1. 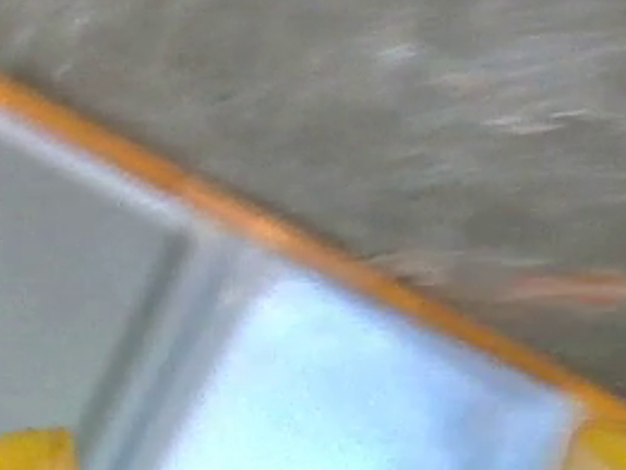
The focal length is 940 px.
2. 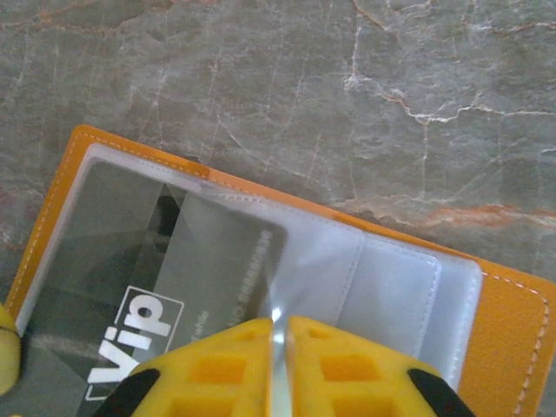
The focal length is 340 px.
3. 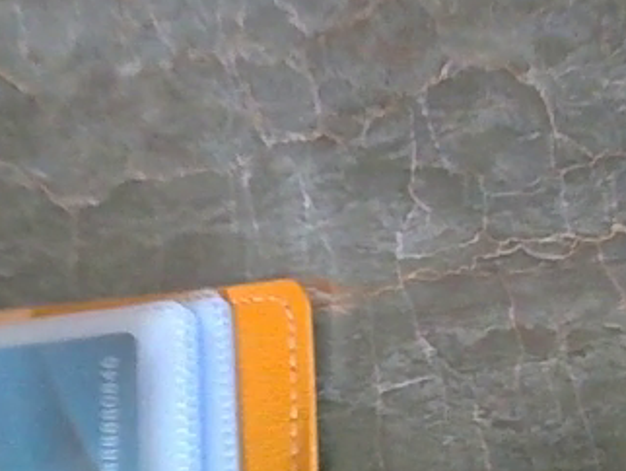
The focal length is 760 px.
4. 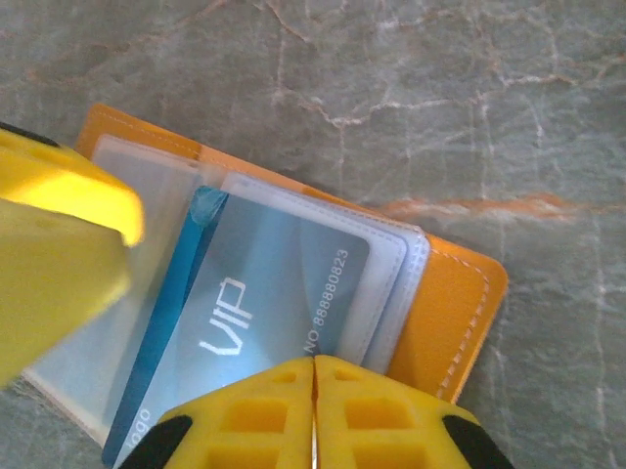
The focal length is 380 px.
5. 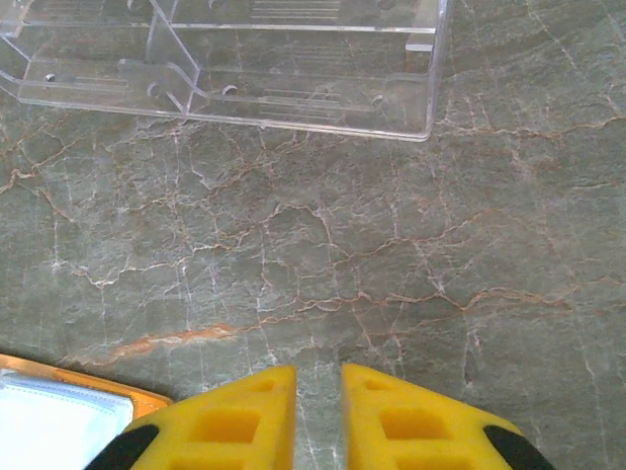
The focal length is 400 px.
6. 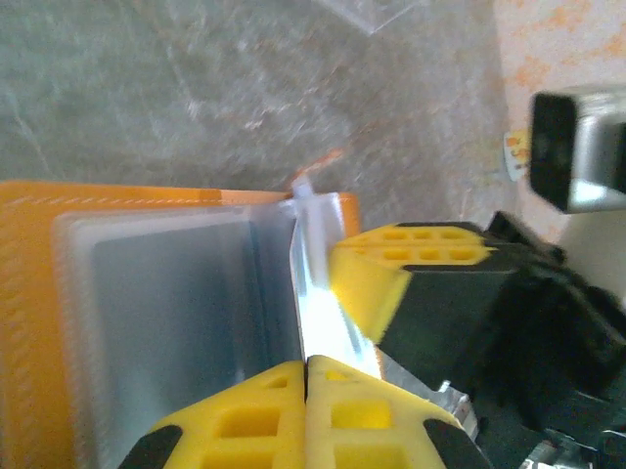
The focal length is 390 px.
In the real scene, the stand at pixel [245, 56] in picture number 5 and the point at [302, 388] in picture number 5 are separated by 13.2 cm, point to point.
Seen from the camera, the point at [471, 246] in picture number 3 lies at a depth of 13.4 cm.
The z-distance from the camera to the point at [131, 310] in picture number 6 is 9.9 cm.
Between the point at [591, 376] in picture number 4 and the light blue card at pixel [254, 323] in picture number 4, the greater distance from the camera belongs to the light blue card at pixel [254, 323] in picture number 4.
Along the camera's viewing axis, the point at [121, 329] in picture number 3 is 13.5 cm out.
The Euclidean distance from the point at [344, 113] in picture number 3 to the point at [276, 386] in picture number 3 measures 5.5 cm.
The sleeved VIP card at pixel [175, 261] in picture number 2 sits 9.9 cm from the camera.
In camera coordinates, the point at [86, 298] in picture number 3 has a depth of 15.4 cm.
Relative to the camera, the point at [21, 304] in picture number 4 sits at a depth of 6.5 cm.
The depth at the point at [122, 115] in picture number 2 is 13.3 cm.
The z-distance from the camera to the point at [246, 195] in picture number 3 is 15.1 cm.
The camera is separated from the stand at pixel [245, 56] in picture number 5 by 16.3 cm.
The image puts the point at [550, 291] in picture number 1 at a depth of 16.5 cm.
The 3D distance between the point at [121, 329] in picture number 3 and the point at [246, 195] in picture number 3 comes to 3.6 cm.
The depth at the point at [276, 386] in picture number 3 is 13.2 cm.
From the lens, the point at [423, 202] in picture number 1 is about 17.4 cm away.
